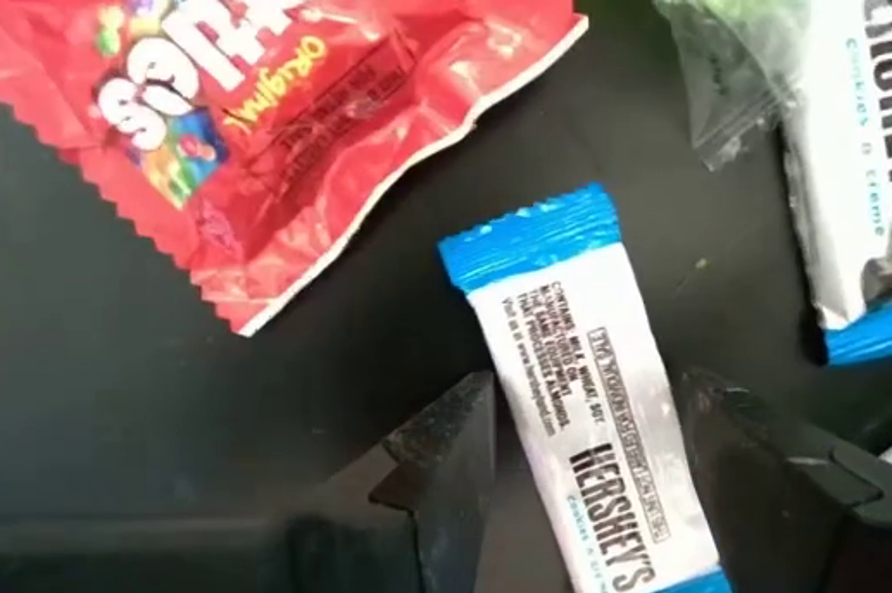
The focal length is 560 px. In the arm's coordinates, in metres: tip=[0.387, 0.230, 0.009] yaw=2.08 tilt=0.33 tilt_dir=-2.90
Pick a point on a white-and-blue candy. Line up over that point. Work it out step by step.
White-and-blue candy: at (577, 369)
Going straight down, the gripper lands at: (585, 402)
Gap right in the picture ≈ -0.003 m
Gap up in the picture ≈ 0.007 m
Picture right, in the arm's axes = (cos(yaw), sin(yaw)) = (cos(2.08), sin(2.08)) = (-0.487, 0.873)
Picture up, in the arm's axes = (-sin(yaw), cos(yaw)) = (-0.873, -0.487)
Move = gap right × picture right + gap up × picture up = -0.003 × (-0.487, 0.873) + 0.007 × (-0.873, -0.487) = (-0.005, -0.006) m
Target = tip + move = (0.387, 0.230) + (-0.005, -0.006) = (0.382, 0.224) m
Distance to move = √((-0.005)² + (-0.006)²) = 0.008 m
Already lined up (within 0.02 m)? 0.008 < 0.02, so yes
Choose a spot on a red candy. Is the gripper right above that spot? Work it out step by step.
Red candy: at (242, 121)
Going straight down, the gripper lands at: (585, 402)
Gap right in the picture ≈ -0.060 m
Gap up in the picture ≈ 0.050 m
Picture right, in the arm's axes = (cos(yaw), sin(yaw)) = (cos(2.08), sin(2.08)) = (-0.487, 0.873)
Picture up, in the arm's axes = (-sin(yaw), cos(yaw)) = (-0.873, -0.487)
Move = gap right × picture right + gap up × picture up = -0.060 × (-0.487, 0.873) + 0.050 × (-0.873, -0.487) = (-0.014, -0.077) m
Target = tip + move = (0.387, 0.230) + (-0.014, -0.077) = (0.373, 0.153) m
Distance to move = √((-0.014)² + (-0.077)²) = 0.078 m
Lined up (within 0.02 m)? 0.078 ≥ 0.02, so no
